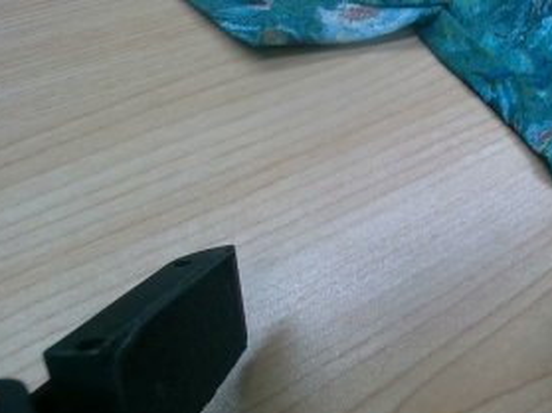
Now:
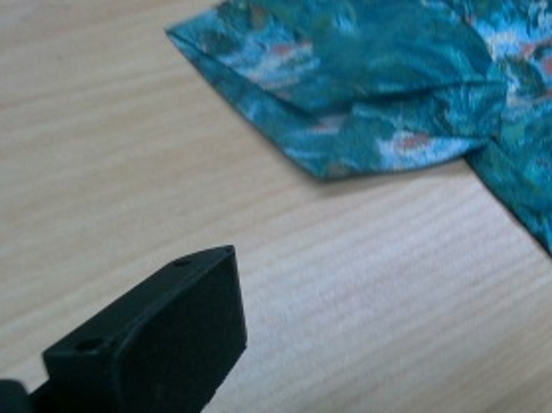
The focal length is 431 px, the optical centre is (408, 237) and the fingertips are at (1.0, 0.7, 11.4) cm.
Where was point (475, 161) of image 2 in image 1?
[428, 34]
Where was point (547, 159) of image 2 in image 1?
[506, 30]
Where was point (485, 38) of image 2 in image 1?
out of view
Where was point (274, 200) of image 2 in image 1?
[207, 75]
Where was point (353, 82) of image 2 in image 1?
out of view
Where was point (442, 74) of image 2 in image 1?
out of view
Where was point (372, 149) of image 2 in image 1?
[314, 17]
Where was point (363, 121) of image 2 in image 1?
out of view
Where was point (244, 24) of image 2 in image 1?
out of view
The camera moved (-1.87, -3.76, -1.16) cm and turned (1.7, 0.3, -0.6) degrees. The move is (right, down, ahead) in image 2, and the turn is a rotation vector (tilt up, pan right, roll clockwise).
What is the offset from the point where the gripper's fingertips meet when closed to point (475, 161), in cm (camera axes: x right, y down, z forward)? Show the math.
In image 1: (428, 34)
Lens distortion: small
With the camera's turn undone = (428, 34) rotated by (-1.7, -0.3, 0.6) degrees = (428, 50)
Disparity in y = 50 - 161 = -111 px
Pixels from centre = 50 - 237 = -187 px
Depth = (focal length × move down - pixels from centre × move ahead) / disparity = (431 × (-3.76) - (-187) × (-1.16)) / (-111) = (-1620.56 - 216.92) / (-111) = -1837.48 / (-111) = 16.6 cm
Right of the camera = (x - centre x) × depth / focal length = (475 - 408) × 16.6 / 431 = 2.6 cm
Down from the camera = (y - centre y) × depth / focal length = (161 - 237) × 16.6 / 431 = -2.9 cm
Offset = (right, down, depth) - fingertips = (2.6, -2.9, 16.6) - (1.0, 0.7, 11.4) = (1.6, -3.6, 5.2) cm
Between the fingers? no
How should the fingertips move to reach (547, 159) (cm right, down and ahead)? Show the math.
In image 1: (506, 30)
Lens distortion: small
With the camera's turn undone = (506, 30) rotated by (-1.7, -0.3, 0.6) degrees = (504, 47)
Disparity in y = 47 - 159 = -112 px
Pixels from centre = 47 - 237 = -190 px
Depth = (focal length × move down - pixels from centre × move ahead) / disparity = (431 × (-3.76) - (-190) × (-1.16)) / (-112) = (-1620.56 - 220.4) / (-112) = -1840.96 / (-112) = 16.4 cm
Right of the camera = (x - centre x) × depth / focal length = (547 - 408) × 16.4 / 431 = 5.3 cm
Down from the camera = (y - centre y) × depth / focal length = (159 - 237) × 16.4 / 431 = -3.0 cm
Offset = (right, down, depth) - fingertips = (5.3, -3.0, 16.4) - (1.0, 0.7, 11.4) = (4.3, -3.7, 5.0) cm
Between the fingers? no
